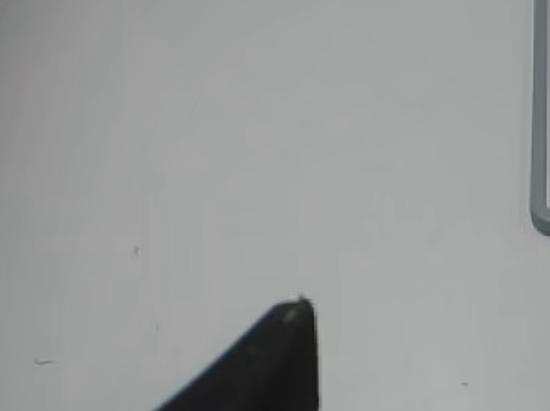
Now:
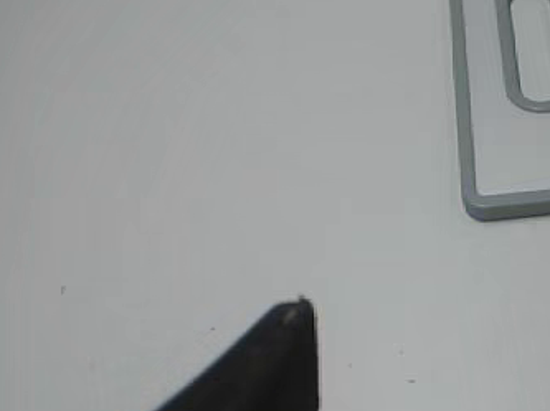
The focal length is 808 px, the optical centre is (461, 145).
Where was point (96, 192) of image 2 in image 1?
[178, 161]
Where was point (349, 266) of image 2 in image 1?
[412, 263]
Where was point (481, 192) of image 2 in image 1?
[549, 206]
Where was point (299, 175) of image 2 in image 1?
[372, 168]
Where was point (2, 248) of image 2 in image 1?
[85, 204]
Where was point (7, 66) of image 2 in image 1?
[105, 32]
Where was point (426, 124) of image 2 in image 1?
[501, 133]
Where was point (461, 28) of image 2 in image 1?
[545, 43]
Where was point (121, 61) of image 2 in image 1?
[213, 39]
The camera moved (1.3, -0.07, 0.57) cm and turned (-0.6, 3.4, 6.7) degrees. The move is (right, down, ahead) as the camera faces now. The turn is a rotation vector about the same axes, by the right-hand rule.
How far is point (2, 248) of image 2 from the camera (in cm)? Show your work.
Same point in image 1: (85, 204)
Lens distortion: too large to triangulate
Depth by eye ≈ 42.7 cm
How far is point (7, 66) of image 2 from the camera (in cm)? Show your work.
Same point in image 1: (105, 32)
Lens distortion: too large to triangulate
Depth by eye ≈ 51.4 cm
